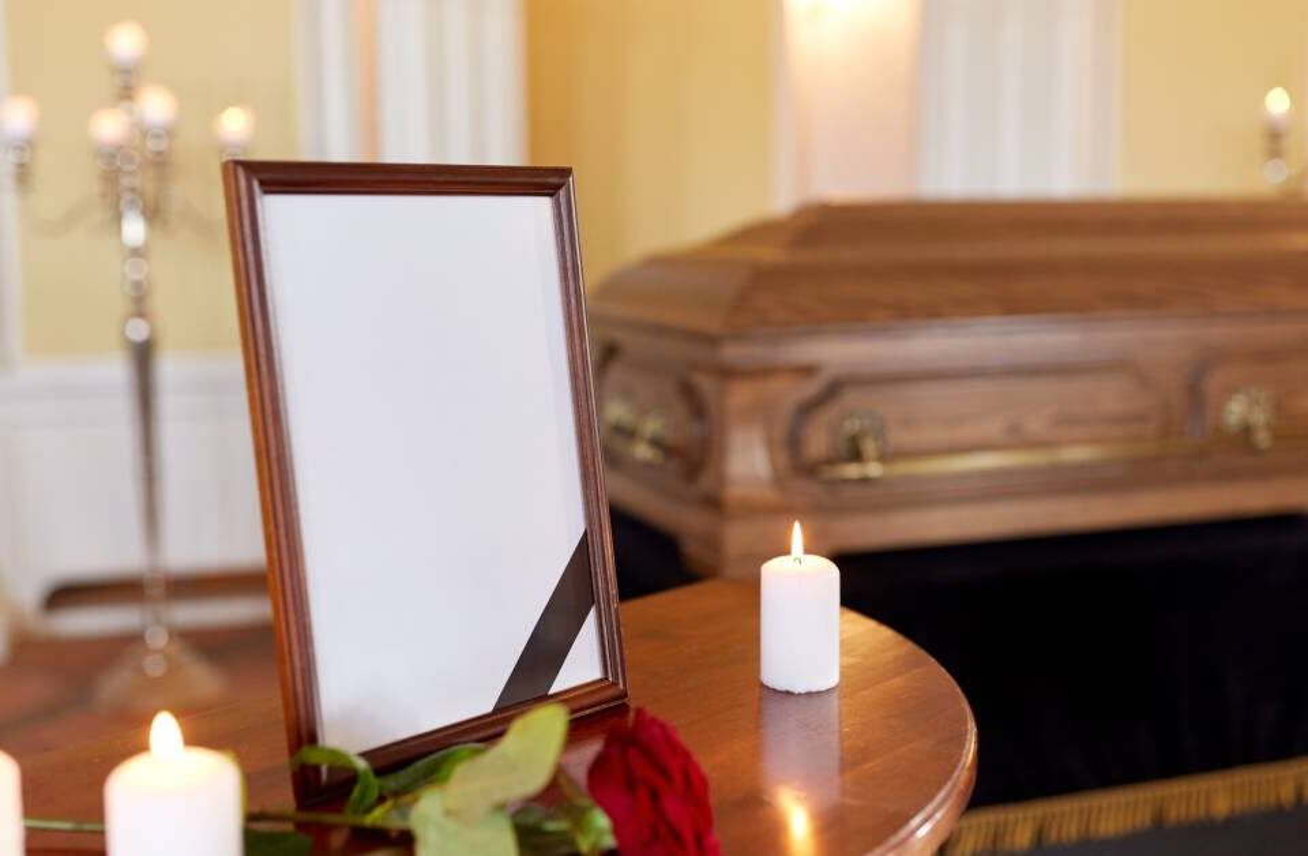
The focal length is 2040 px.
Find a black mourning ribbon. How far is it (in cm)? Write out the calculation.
Location: (553, 631)
Endpoints: (515, 704), (589, 536)
Size in pixels = √((589 − 515)² + (704 − 536)²) = 184 px
Actual size ≈ 10.9 cm
Depth = focal length × actual size ÷ size in pixels = 2040 × 10.9 ÷ 184 = 120.8 cm
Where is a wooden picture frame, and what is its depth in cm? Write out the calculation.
Location: (300, 401)
Endpoints: (382, 166), (447, 744)
Size in pixels = √((447 − 382)² + (744 − 166)²) = 582 px
Actual size ≈ 32.5 cm
Depth = focal length × actual size ÷ size in pixels = 2040 × 32.5 ÷ 582 = 113.9 cm
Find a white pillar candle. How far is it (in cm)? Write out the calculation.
Location: (800, 620)
Endpoints: (797, 522), (801, 691)
Size in pixels = √((801 − 797)² + (691 − 522)²) = 169 px
Actual size ≈ 10.6 cm
Depth = focal length × actual size ÷ size in pixels = 2040 × 10.6 ÷ 169 = 128.0 cm
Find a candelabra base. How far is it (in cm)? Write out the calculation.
Location: (160, 679)
Endpoints: (96, 684), (221, 675)
Size in pixels = √((221 − 96)² + (684 − 675)²) = 125 px
Actual size ≈ 24.2 cm
Depth = focal length × actual size ÷ size in pixels = 2040 × 24.2 ÷ 125 = 394.9 cm
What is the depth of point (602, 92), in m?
5.255
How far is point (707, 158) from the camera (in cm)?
531.8
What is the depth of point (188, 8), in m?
4.392
